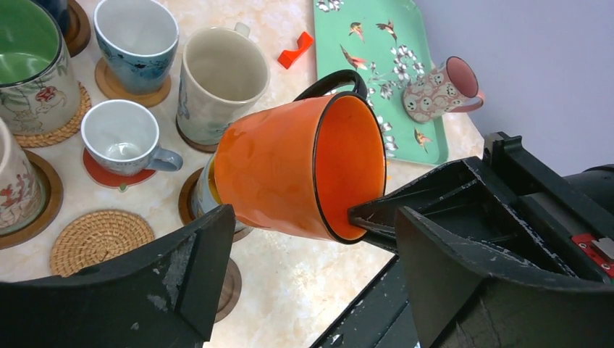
- If you stood in front of the camera looking at it, would the bare woven coaster @ x=107, y=232 be on your right?
A) no
B) yes
- B
- From the middle of the image, which direction, right or left, should a sideways sweep go so that it meets the bare woven coaster @ x=107, y=232 on its way to the border?
A) left
B) right
- A
